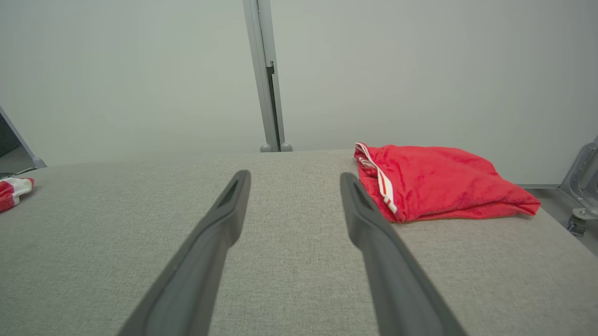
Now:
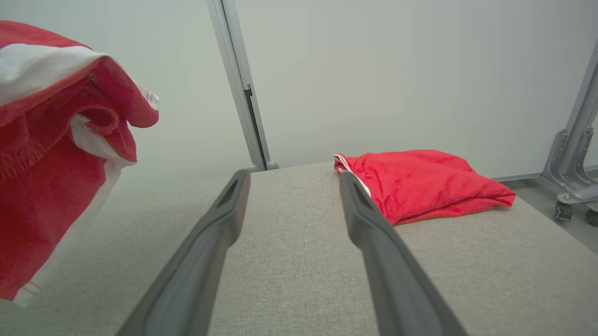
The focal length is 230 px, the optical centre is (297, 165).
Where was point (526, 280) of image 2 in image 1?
[543, 290]
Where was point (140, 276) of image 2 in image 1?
[157, 242]
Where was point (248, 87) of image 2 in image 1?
[271, 65]
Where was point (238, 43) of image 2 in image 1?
[265, 16]
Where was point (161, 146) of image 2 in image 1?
[178, 117]
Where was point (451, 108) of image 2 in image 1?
[478, 107]
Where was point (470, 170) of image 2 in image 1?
[495, 173]
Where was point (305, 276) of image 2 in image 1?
[321, 261]
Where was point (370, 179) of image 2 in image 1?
[391, 172]
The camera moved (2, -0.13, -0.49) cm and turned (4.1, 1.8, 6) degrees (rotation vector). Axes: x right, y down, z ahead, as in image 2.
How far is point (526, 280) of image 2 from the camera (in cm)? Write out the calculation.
Match in image 1: (543, 290)
Lens distortion: too large to triangulate
Estimated depth ≈ 20.7 cm
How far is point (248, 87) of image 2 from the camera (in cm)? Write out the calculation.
Match in image 1: (271, 65)
Lens distortion: small
Corrected for the turn = (271, 65) rotated by (-4.1, -1.8, -6) degrees = (255, 87)
Shift in x = 255 - 248 = 7 px, too small to triangulate
Estimated depth ≈ 66.8 cm
